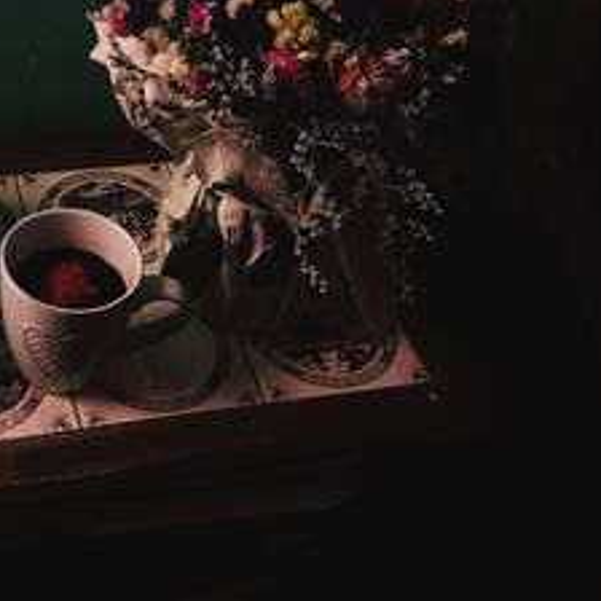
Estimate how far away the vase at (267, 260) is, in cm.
105.0
